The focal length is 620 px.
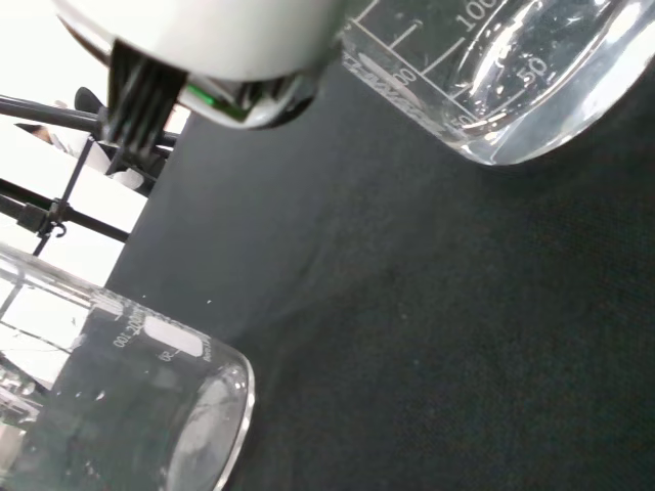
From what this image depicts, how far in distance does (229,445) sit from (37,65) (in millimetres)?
3368

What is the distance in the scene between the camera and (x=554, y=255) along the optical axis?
126 millimetres

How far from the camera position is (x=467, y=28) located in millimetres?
124

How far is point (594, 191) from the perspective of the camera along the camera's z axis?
4.94 inches

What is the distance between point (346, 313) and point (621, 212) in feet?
0.286

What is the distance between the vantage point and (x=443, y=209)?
16.8 cm

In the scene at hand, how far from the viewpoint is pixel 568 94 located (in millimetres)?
129

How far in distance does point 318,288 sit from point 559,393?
10.9 centimetres

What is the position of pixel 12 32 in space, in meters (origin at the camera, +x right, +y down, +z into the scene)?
(-1.549, -1.049, 3.076)

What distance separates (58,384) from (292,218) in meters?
0.119

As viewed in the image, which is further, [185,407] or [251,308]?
[251,308]

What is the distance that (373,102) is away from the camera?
0.254 m

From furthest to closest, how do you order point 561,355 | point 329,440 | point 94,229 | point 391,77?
point 94,229 → point 329,440 → point 391,77 → point 561,355

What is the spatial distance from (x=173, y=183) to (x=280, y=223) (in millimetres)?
330

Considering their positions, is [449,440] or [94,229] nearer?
[449,440]

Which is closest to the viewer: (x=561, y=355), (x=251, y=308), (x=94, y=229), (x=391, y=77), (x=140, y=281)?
(x=561, y=355)

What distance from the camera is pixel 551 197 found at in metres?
0.135

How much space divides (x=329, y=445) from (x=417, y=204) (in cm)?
7.2

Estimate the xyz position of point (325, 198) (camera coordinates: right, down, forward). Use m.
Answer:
(-0.002, -0.019, 0.243)

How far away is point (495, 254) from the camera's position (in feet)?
0.462

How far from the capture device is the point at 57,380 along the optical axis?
0.172m

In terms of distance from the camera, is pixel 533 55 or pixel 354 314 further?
pixel 354 314

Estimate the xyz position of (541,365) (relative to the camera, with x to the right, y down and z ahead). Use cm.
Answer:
(3.8, 2.2, 11.4)
